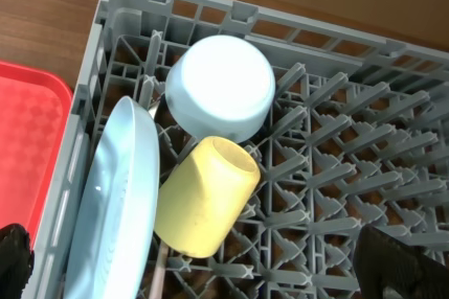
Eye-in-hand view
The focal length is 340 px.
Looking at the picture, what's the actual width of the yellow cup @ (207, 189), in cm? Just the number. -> 6.4
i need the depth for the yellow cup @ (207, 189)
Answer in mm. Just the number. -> 263
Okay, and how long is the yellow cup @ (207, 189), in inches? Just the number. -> 3.9
